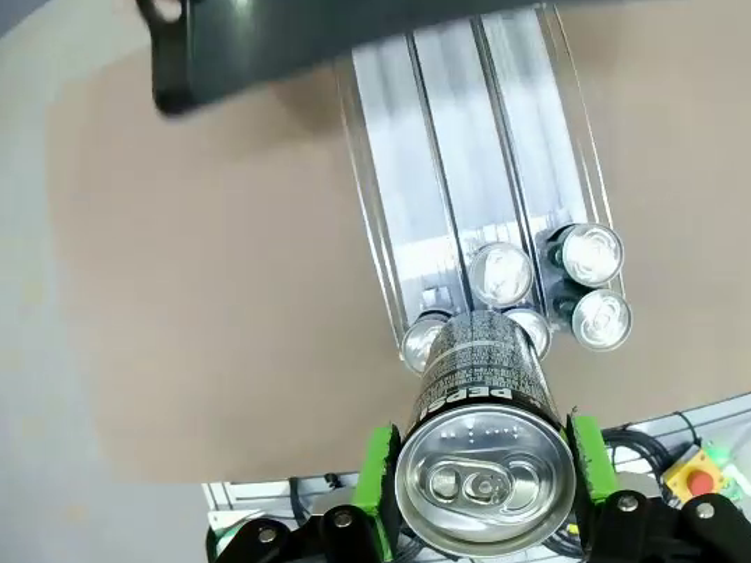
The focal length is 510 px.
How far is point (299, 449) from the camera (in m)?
0.590
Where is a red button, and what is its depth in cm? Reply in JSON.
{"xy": [695, 479], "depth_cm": 62.4}
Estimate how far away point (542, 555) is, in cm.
75.0
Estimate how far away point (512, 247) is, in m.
0.401
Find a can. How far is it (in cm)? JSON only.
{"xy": [588, 249], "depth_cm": 39.8}
